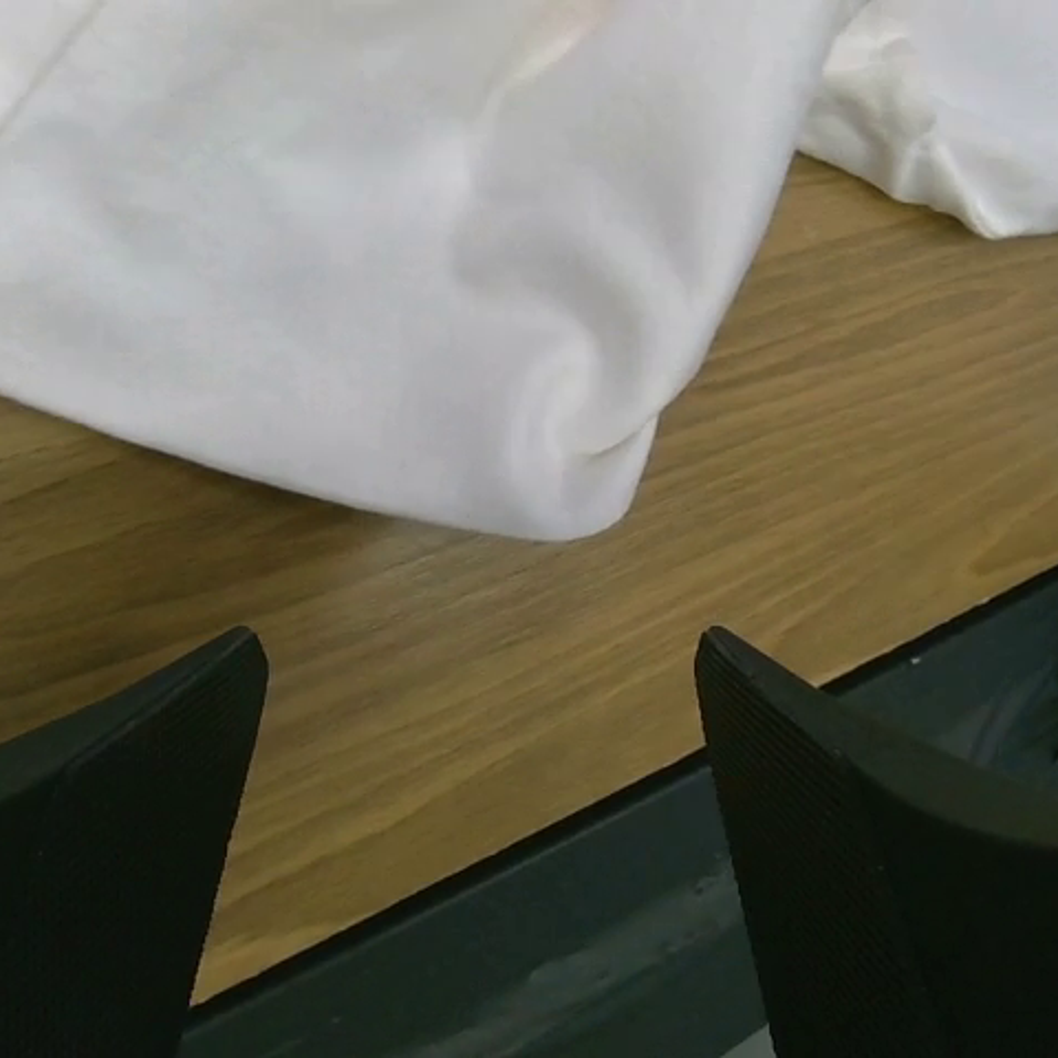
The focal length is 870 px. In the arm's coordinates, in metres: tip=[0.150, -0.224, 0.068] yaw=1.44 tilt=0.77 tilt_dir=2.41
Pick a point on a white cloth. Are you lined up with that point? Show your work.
White cloth: at (384, 254)
Going straight down, the gripper lands at: (363, 566)
Offset right in the picture: about 0.007 m
Offset up in the picture: about 0.068 m
Picture right, in the arm's axes = (cos(yaw), sin(yaw)) = (cos(1.44), sin(1.44)) = (0.130, 0.991)
Picture up, in the arm's axes = (-sin(yaw), cos(yaw)) = (-0.991, 0.130)
Move = offset right * picture right + offset up * picture up = 0.007 * (0.130, 0.991) + 0.068 * (-0.991, 0.130) = (-0.066, 0.016) m
New position = tip + move = (0.150, -0.224) + (-0.066, 0.016) = (0.084, -0.208) m
Length of the move = sqrt((-0.066)^2 + 0.016^2) = 0.068 m
Lined up (within 0.02 m)? 0.068 >= 0.02, so no
